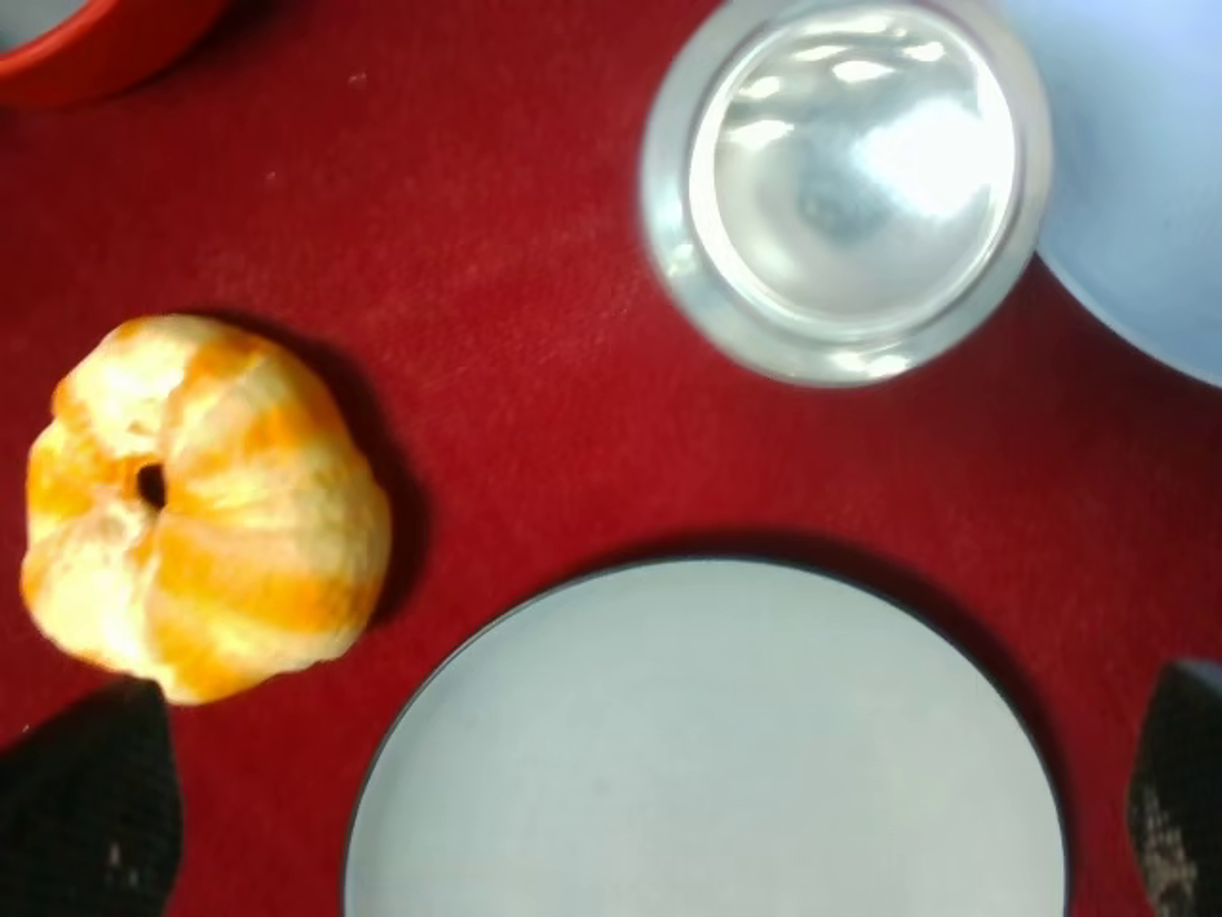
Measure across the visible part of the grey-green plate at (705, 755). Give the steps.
Physical size ≈ 19.6 cm
Edges: (386, 735), (1032, 735)
Size in pixels = 1032 - 386 = 646 px
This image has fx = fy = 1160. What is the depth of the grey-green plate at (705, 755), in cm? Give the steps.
Distance from the camera = focal length · physical size / size in pixels = 1160 · 19.6 / 646 = 35.2 cm
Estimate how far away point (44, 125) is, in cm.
34.4
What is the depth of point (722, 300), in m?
0.189
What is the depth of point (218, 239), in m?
0.349
